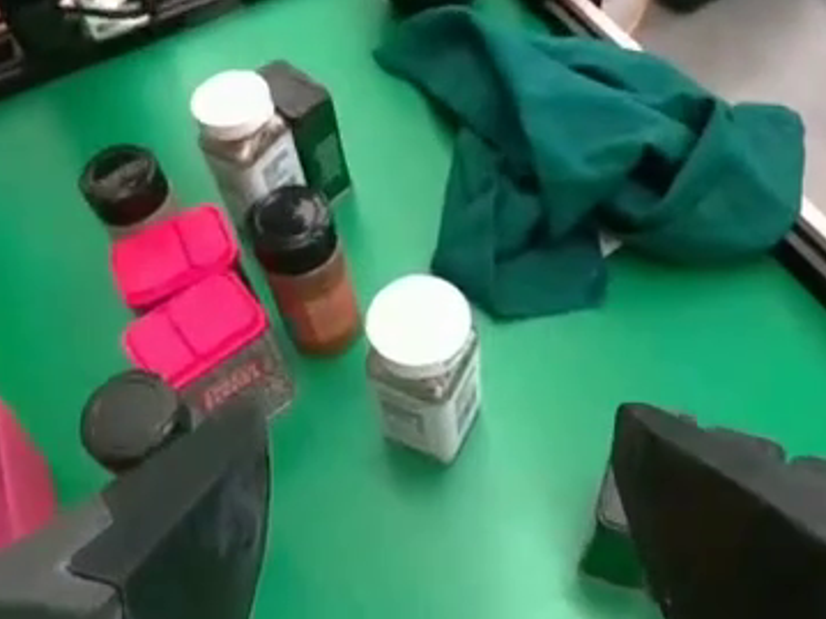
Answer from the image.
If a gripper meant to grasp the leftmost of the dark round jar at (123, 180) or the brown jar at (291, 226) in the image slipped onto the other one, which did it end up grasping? the brown jar
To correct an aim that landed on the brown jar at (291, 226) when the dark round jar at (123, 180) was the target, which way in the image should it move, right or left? left
